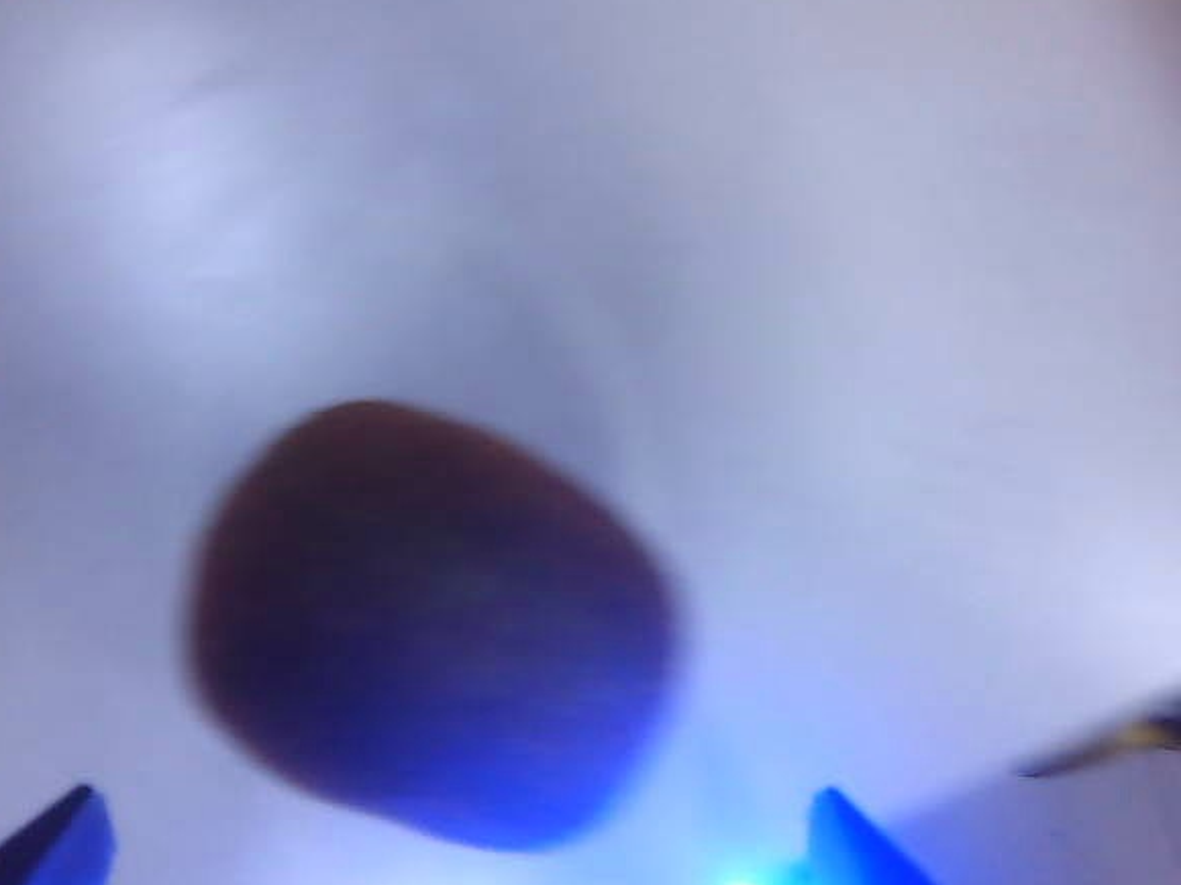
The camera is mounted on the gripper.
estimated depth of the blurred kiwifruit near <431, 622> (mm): 166
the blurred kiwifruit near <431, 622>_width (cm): 9
